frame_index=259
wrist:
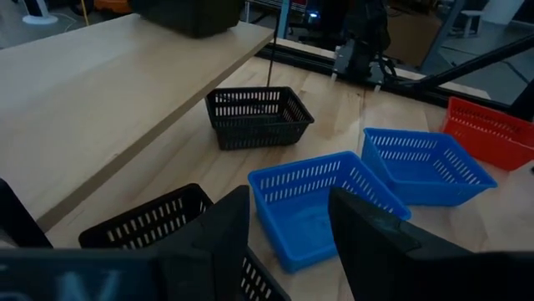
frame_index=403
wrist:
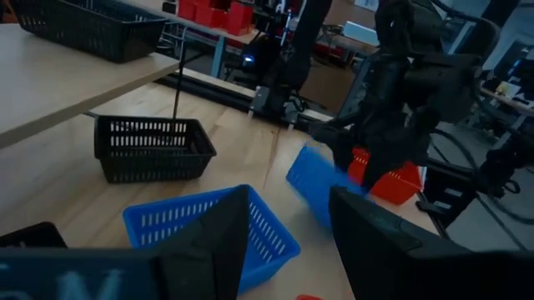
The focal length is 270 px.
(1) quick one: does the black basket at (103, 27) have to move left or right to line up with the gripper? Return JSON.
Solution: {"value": "right"}
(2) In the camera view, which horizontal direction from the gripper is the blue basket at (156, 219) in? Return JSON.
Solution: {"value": "left"}
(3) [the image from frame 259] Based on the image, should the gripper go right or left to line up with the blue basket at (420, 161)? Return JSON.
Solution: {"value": "right"}
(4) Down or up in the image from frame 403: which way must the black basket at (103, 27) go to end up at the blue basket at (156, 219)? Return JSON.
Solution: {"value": "down"}
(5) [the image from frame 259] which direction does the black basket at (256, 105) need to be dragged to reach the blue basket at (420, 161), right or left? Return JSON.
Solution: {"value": "right"}
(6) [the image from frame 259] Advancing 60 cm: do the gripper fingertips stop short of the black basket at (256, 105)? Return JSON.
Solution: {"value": false}
